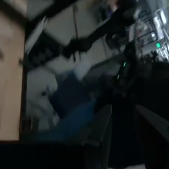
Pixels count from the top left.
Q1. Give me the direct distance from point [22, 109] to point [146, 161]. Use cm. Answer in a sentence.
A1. It's about 52.6 cm.

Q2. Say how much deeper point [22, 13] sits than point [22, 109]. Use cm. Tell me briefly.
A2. About 19.3 cm further away.

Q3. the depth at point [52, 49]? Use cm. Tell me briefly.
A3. Close to 83.4 cm.

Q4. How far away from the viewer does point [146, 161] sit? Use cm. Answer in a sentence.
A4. It's roughly 7.6 cm from the lens.

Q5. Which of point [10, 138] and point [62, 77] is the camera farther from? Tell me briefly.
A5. Point [62, 77], I'd say.

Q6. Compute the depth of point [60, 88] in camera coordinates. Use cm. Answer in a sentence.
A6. The depth is 131.3 cm.

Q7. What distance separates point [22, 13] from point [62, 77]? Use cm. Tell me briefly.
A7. Close to 78.7 cm.

